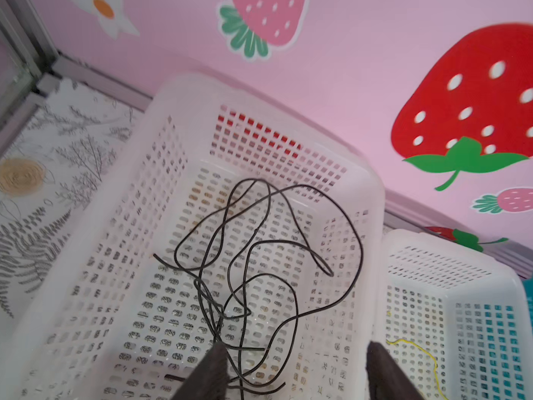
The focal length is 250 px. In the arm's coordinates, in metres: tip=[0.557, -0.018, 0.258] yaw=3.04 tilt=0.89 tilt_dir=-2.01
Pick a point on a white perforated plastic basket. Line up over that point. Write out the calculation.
White perforated plastic basket: at (111, 331)
Where the gripper would land: (218, 329)
Gap right in the picture ≈ -0.103 m
Gap up in the picture ≈ 0.001 m
Picture right, in the arm's axes = (cos(yaw), sin(yaw)) = (cos(3.04), sin(3.04)) = (-0.995, 0.101)
Picture up, in the arm's axes = (-sin(yaw), cos(yaw)) = (-0.101, -0.995)
Move = gap right * picture right + gap up * picture up = -0.103 * (-0.995, 0.101) + 0.001 * (-0.101, -0.995) = (0.102, -0.011) m
Goal = tip + move = (0.557, -0.018) + (0.102, -0.011) = (0.659, -0.029) m
Distance to move = sqrt(0.102^2 + (-0.011)^2) = 0.103 m
Lined up already (within 0.02 m)? 0.103 >= 0.02, so no
